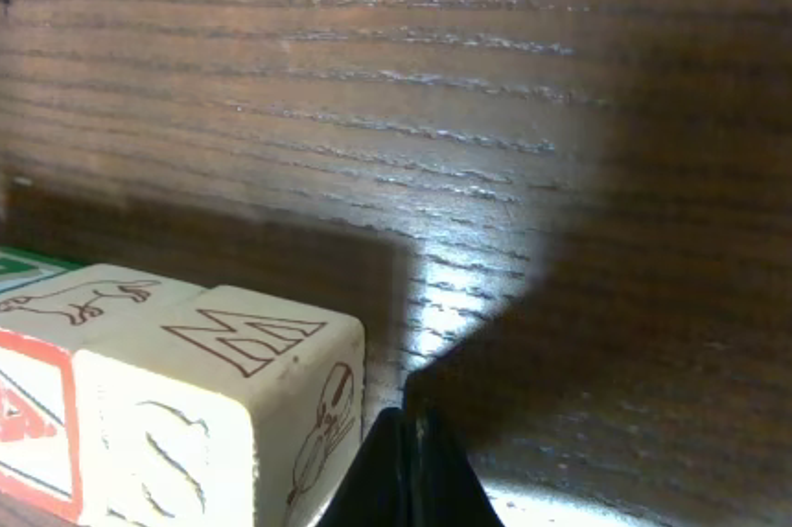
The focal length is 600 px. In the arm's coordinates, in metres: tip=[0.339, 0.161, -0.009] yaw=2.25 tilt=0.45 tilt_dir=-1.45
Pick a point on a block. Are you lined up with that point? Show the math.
Block: pixel (220, 389)
Going straight down, the gripper lands at: (410, 443)
Gap right in the picture ≈ -0.014 m
Gap up in the picture ≈ 0.019 m
Picture right, in the arm's axes = (cos(yaw), sin(yaw)) = (cos(2.25), sin(2.25)) = (-0.628, 0.778)
Picture up, in the arm's axes = (-sin(yaw), cos(yaw)) = (-0.778, -0.628)
Move = gap right × picture right + gap up × picture up = -0.014 × (-0.628, 0.778) + 0.019 × (-0.778, -0.628) = (-0.006, -0.023) m
New position = tip + move = (0.339, 0.161) + (-0.006, -0.023) = (0.333, 0.138) m
Distance to move = √((-0.006)² + (-0.023)²) = 0.024 m
Lined up (within 0.02 m)? 0.024 ≥ 0.02, so no
